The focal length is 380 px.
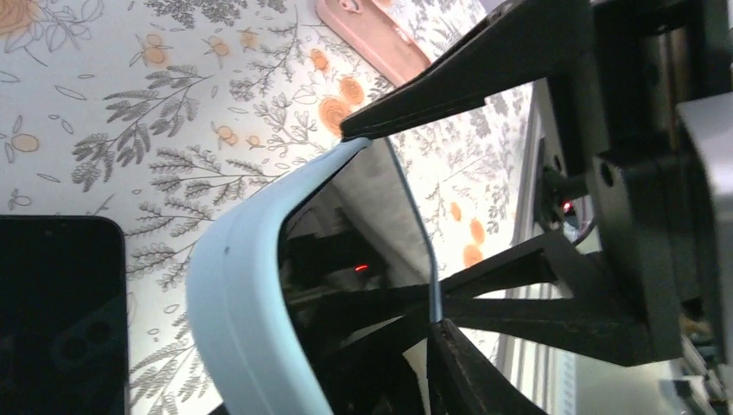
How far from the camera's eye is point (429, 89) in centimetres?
10.8

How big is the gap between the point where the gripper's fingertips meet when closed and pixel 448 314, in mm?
61

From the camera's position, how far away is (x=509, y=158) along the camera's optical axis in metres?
0.537

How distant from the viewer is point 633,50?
0.101m

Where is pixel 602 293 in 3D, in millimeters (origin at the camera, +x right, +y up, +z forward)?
(84, -31, 133)

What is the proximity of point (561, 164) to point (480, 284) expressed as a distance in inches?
2.37

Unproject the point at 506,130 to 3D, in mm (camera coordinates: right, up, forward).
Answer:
(208, 115, 562)

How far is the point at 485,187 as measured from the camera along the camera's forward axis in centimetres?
46.1

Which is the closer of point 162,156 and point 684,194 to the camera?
point 684,194

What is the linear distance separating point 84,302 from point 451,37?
1.735ft

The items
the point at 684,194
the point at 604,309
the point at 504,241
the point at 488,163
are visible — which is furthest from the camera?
the point at 488,163

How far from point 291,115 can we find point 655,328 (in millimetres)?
251

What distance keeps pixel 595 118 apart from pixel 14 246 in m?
0.225

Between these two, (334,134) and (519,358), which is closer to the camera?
(334,134)

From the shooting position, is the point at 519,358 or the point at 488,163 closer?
the point at 519,358

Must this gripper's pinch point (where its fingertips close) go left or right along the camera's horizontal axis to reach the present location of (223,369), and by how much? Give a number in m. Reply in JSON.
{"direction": "left", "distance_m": 0.023}

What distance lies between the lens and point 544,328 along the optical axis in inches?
5.12

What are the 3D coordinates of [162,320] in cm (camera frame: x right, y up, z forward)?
(-10.3, -5.7, 18.6)

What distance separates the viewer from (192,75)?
0.241 metres

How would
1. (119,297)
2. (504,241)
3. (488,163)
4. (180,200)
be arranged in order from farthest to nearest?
(488,163) → (504,241) → (180,200) → (119,297)

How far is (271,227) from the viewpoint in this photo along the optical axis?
0.065m

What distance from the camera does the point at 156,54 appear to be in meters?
0.229

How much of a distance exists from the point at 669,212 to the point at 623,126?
2.7 centimetres

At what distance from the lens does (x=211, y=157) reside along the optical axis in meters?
0.232

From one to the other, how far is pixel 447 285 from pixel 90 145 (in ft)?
0.624

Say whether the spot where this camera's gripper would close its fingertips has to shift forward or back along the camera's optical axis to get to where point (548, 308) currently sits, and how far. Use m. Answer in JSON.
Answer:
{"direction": "forward", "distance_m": 0.039}

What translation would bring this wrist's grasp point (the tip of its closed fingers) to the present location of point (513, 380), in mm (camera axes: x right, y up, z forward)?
(143, -138, 273)
